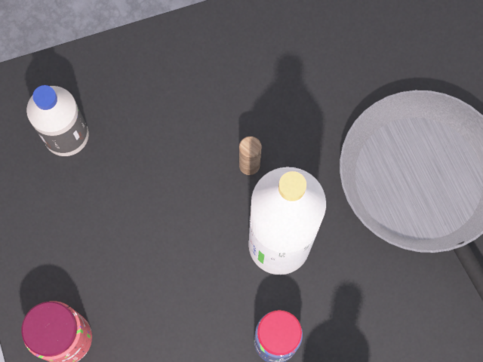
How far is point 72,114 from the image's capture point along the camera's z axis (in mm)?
1192

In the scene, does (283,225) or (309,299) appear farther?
(309,299)

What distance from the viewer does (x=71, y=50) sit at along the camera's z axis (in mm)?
1339

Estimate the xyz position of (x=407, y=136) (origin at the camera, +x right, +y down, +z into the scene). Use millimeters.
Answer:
(245, -65, 1299)

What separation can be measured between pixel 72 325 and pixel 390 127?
1.782 feet

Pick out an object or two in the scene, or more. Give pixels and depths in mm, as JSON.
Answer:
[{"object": "bottle", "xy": [284, 219], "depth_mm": 997}, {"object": "jar", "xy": [56, 332], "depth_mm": 1103}]

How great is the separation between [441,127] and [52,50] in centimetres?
59.7

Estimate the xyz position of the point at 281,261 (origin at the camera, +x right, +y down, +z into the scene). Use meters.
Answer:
(0.052, 0.105, 1.150)

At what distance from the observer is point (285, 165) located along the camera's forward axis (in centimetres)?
129.0

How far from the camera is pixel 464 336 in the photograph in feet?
4.01

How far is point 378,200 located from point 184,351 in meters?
0.35

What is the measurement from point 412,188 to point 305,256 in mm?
209

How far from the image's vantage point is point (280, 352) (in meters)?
1.10

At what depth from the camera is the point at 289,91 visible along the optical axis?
1.32 metres

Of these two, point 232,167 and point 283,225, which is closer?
point 283,225

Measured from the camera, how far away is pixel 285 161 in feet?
4.24

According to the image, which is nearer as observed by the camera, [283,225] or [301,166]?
[283,225]

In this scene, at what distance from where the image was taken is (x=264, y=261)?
1.19 metres
